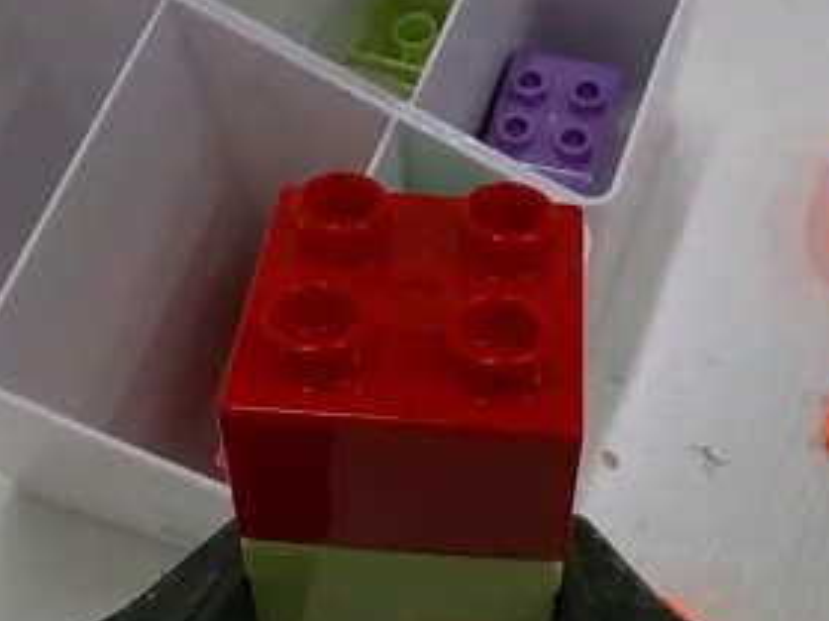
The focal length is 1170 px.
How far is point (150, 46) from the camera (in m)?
0.24
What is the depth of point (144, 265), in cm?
27.2
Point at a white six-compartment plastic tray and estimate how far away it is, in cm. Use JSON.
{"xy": [13, 179], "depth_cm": 28.9}
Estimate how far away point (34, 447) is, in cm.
25.1
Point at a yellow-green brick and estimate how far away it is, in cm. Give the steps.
Location: (429, 604)
Edges: (253, 592), (549, 613)
Apparent size = √((549 − 253)² + (613 − 592)²) = 297 px
Real size ≈ 3.1 cm
Depth = focal length × real size ÷ apparent size = 1170 × 3.1 ÷ 297 = 12.2 cm
